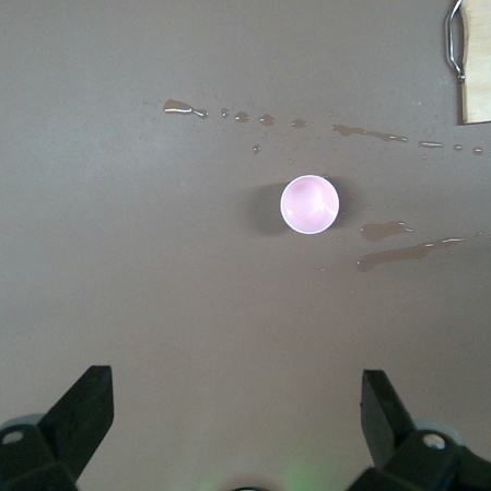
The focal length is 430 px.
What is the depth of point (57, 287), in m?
0.663
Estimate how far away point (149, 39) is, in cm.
60.0
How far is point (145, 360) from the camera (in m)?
0.682
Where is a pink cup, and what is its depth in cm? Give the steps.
Pixel: (308, 198)
Edges: (280, 204), (338, 204)
Size in pixels = 338 − 280 = 58 px
Physical size ≈ 8.0 cm
Distance = focal length × physical size ÷ size in pixels = 430 × 8.0 ÷ 58 = 59.3 cm
